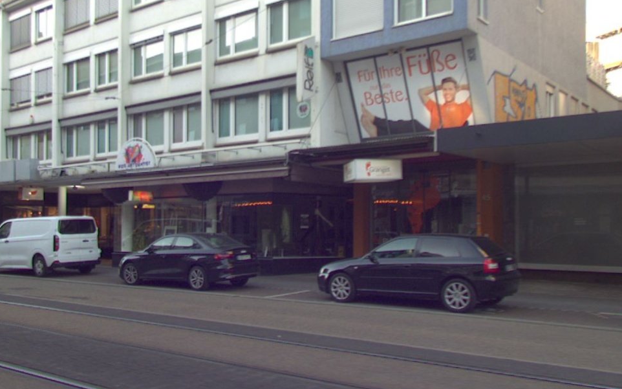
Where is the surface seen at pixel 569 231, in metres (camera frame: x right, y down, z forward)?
(6.67, 0.95, 17.86)

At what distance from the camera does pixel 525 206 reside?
60.7ft

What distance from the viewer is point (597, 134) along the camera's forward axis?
13457 mm

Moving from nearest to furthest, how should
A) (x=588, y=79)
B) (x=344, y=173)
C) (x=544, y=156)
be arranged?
(x=544, y=156)
(x=344, y=173)
(x=588, y=79)

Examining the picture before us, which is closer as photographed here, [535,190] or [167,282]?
[167,282]

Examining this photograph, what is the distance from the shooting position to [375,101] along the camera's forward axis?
1957 centimetres

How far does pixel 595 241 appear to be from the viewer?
1750 cm

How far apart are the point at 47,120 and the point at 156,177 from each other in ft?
32.6

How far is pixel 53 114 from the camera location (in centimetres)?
2680

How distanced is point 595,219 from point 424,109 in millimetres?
5176

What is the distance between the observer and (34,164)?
27126mm

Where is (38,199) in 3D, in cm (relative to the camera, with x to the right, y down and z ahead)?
(-1174, 18, 2661)

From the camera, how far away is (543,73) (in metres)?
22.0

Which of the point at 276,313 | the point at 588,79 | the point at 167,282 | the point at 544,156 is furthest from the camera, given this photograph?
the point at 588,79

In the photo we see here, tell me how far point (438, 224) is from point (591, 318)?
13.3m

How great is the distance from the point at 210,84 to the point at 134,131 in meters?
4.58

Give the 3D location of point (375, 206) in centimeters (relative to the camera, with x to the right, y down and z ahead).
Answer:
(199, 37, 2087)

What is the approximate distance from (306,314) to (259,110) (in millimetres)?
10465

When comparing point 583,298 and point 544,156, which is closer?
point 583,298

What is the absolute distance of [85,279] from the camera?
1961 cm

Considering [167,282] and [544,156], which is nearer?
[167,282]

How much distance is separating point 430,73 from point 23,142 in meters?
19.8

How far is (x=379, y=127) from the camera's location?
19823 mm
